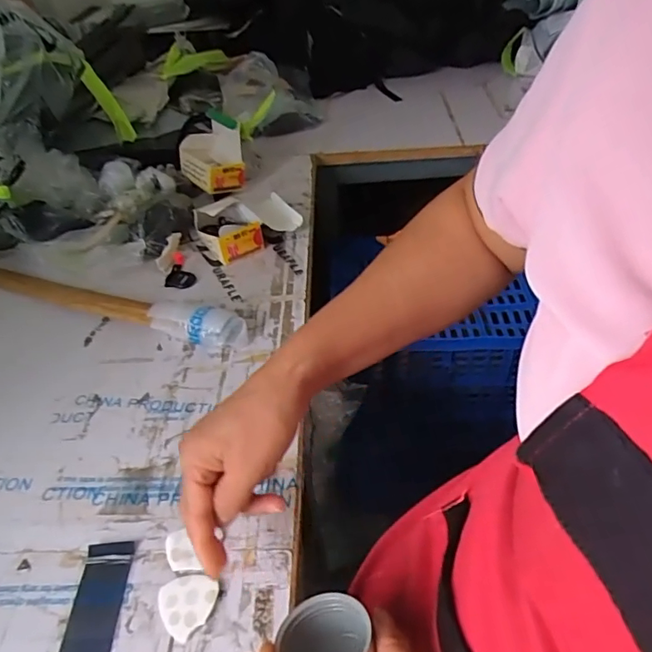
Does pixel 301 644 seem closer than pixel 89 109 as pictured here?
Yes

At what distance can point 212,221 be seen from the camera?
739 mm

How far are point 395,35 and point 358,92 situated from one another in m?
0.172

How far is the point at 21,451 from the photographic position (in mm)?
492

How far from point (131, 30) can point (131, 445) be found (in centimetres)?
90.1

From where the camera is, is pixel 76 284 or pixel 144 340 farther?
pixel 76 284

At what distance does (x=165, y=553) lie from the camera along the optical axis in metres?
0.405

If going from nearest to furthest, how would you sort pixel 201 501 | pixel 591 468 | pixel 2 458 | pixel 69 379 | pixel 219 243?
pixel 591 468
pixel 201 501
pixel 2 458
pixel 69 379
pixel 219 243

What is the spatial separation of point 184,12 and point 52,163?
0.717 meters

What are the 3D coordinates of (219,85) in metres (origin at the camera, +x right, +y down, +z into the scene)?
(-0.215, -0.486, 1.023)

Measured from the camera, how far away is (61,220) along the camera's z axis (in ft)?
2.346

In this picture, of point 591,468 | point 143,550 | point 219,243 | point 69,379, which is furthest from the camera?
point 219,243

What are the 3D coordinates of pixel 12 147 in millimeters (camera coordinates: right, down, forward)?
(-448, -254, 709)

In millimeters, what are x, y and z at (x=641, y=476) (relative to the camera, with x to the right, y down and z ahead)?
(103, 49, 169)

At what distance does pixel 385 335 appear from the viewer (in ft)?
1.242

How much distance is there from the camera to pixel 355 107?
111.6cm

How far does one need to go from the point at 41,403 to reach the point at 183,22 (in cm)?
106.7

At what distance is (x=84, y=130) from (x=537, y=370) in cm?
90.4

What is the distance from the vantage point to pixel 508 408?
0.912 m

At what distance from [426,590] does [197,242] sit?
0.552 m

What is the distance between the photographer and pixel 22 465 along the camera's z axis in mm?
478

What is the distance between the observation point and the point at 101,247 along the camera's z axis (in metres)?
0.687

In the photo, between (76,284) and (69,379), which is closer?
(69,379)
